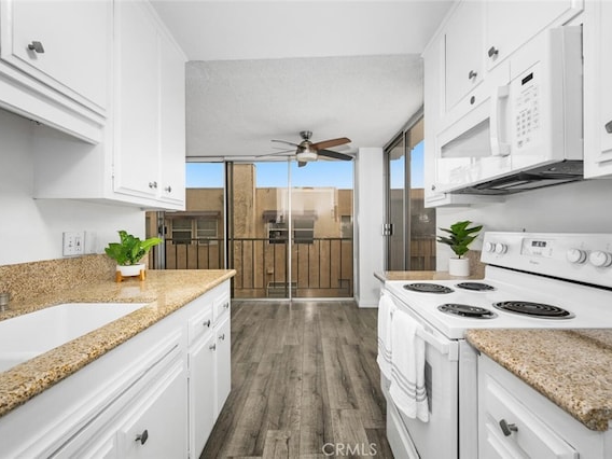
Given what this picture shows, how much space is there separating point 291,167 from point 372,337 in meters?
3.03

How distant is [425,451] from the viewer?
1.09 metres

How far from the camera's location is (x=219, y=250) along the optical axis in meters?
5.24

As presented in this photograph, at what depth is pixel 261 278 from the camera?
5.32 metres

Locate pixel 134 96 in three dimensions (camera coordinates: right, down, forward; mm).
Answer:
(-874, -675, 1499)

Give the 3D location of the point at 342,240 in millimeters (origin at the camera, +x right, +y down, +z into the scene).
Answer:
(637, 203, 5287)

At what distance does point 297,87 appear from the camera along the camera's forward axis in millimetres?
2707

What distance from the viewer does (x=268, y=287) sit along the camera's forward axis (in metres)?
5.23

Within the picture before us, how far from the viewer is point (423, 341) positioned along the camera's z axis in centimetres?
108

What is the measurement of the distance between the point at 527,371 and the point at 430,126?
1642mm

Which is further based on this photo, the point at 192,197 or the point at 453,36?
the point at 192,197

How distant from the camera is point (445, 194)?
1760mm

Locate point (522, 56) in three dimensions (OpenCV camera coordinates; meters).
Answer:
(0.77, -0.61, 1.06)

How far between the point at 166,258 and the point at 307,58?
458 centimetres

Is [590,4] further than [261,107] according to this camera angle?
No

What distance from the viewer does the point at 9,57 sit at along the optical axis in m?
0.84

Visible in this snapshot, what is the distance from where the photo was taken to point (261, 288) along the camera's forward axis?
5.29 meters

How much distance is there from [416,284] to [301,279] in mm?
3851

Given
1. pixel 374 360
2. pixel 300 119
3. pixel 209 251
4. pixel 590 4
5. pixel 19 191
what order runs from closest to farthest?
pixel 590 4, pixel 19 191, pixel 374 360, pixel 300 119, pixel 209 251

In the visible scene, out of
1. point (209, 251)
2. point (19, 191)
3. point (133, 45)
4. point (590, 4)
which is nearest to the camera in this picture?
point (590, 4)

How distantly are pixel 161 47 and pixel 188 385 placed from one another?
6.08 ft

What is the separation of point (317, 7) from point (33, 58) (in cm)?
131
